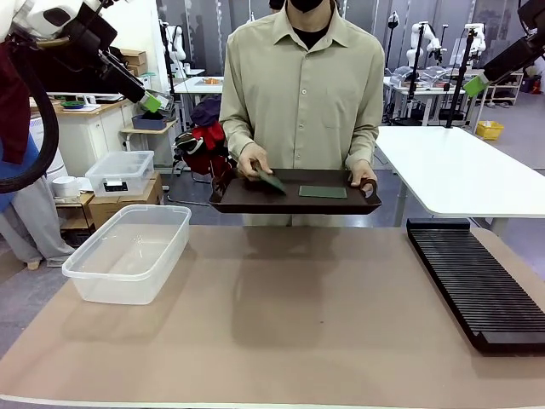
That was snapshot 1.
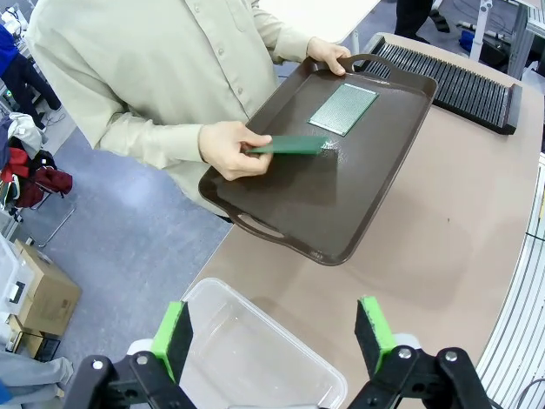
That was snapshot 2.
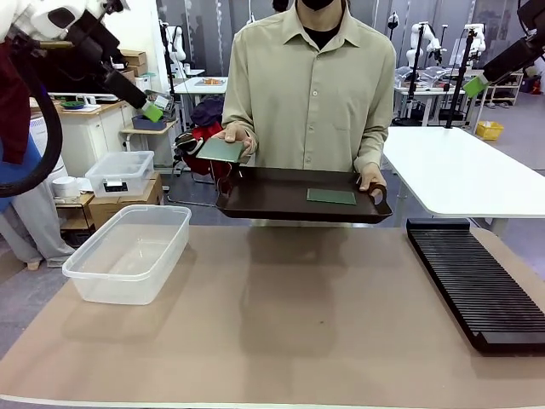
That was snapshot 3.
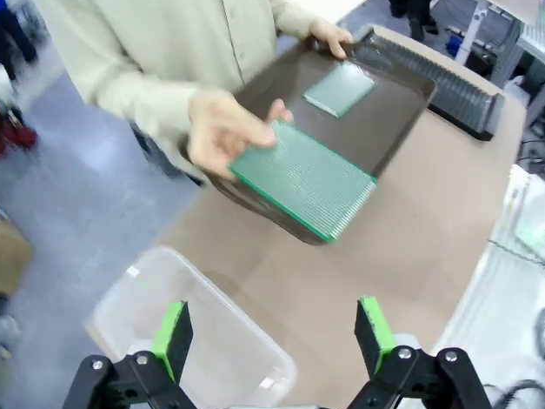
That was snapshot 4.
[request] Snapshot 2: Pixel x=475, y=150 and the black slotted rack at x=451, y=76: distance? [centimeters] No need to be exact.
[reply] 24 centimeters
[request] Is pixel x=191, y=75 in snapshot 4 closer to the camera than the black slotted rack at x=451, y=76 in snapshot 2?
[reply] Yes
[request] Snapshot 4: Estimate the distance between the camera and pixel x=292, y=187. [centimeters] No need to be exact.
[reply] 28 centimeters
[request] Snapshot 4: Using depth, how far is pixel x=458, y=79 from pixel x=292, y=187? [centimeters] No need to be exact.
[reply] 77 centimeters
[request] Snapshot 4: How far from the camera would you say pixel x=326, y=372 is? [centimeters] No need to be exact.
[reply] 51 centimeters
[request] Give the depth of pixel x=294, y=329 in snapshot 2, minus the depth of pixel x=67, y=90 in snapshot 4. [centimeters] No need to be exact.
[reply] -163 centimeters
